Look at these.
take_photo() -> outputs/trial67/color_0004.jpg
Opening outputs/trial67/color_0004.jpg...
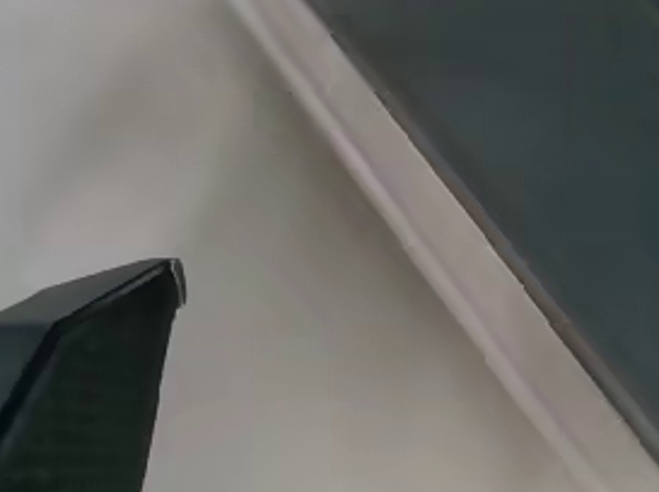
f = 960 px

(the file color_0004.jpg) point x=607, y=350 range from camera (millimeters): 149
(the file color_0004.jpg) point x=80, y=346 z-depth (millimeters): 81
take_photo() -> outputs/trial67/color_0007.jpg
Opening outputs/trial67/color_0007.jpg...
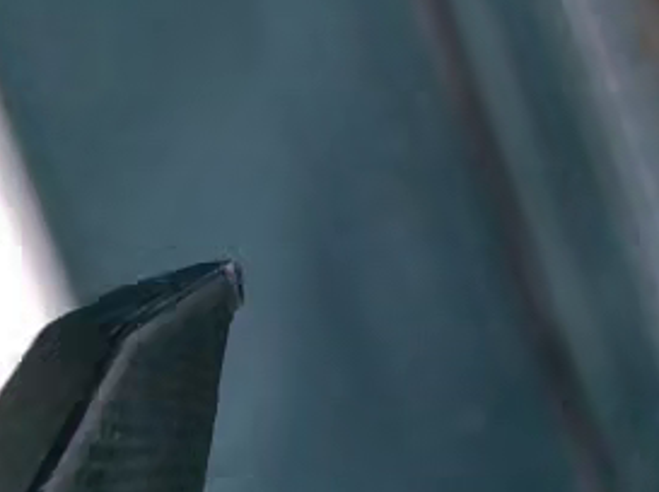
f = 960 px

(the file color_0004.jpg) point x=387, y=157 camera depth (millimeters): 192
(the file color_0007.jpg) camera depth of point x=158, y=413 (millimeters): 82
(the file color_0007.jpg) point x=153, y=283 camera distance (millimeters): 94
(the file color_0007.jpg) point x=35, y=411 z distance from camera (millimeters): 72
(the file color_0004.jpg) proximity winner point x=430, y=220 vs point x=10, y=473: point x=10, y=473
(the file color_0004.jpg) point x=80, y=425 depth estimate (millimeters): 80
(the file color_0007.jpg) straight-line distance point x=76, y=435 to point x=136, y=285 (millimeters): 25
